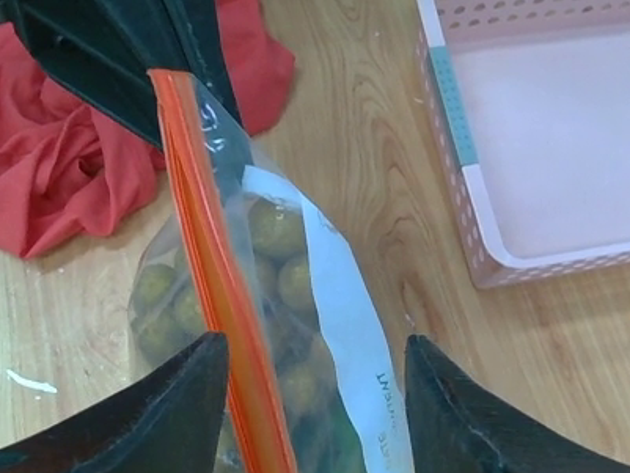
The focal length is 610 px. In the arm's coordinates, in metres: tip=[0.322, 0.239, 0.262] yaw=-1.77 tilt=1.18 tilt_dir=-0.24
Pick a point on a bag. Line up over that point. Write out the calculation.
Bag: at (330, 355)
Where the gripper would land: (309, 366)
Error right in the picture ≈ 0.006 m
Error up in the picture ≈ 0.003 m
Picture right, in the arm's axes = (cos(yaw), sin(yaw)) = (cos(-1.77), sin(-1.77)) = (-0.198, -0.980)
Picture up, in the arm's axes = (-sin(yaw), cos(yaw)) = (0.980, -0.198)
Move = error right · picture right + error up · picture up = 0.006 · (-0.198, -0.980) + 0.003 · (0.980, -0.198) = (0.002, -0.006) m
Goal = tip + move = (0.322, 0.239) + (0.002, -0.006) = (0.324, 0.233) m
Length of the move = √(0.002² + (-0.006)²) = 0.006 m
Lined up before the move (within 0.02 m)? 0.006 < 0.02, so yes
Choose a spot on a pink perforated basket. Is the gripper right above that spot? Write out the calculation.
Pink perforated basket: at (574, 175)
Where the gripper would land: (309, 366)
Error right in the picture ≈ 0.200 m
Error up in the picture ≈ 0.173 m
Picture right, in the arm's axes = (cos(yaw), sin(yaw)) = (cos(-1.77), sin(-1.77)) = (-0.198, -0.980)
Picture up, in the arm's axes = (-sin(yaw), cos(yaw)) = (0.980, -0.198)
Move = error right · picture right + error up · picture up = 0.200 · (-0.198, -0.980) + 0.173 · (0.980, -0.198) = (0.130, -0.230) m
Goal = tip + move = (0.322, 0.239) + (0.130, -0.230) = (0.452, 0.009) m
Length of the move = √(0.130² + (-0.230)²) = 0.264 m
Lined up (within 0.02 m)? 0.264 ≥ 0.02, so no
